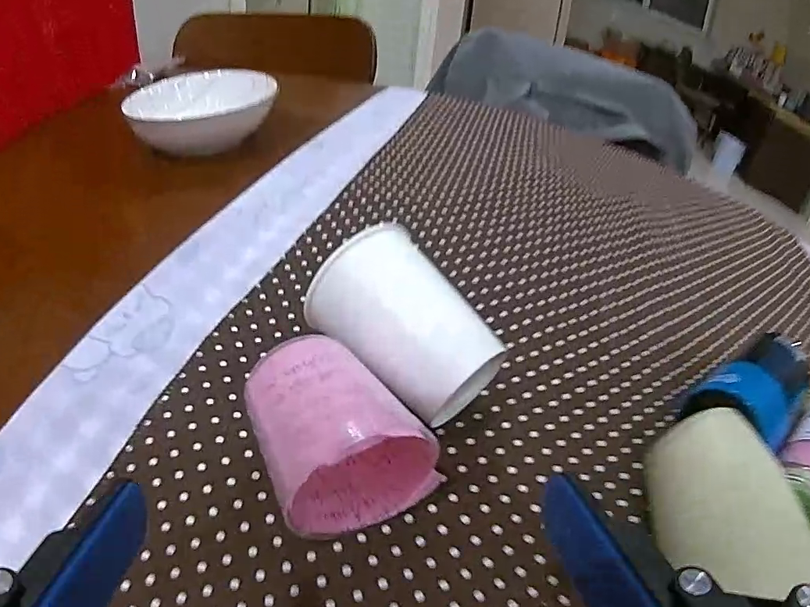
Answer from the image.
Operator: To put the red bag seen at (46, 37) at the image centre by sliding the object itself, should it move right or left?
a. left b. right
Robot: b
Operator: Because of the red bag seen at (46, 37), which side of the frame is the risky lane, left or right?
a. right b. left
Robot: b
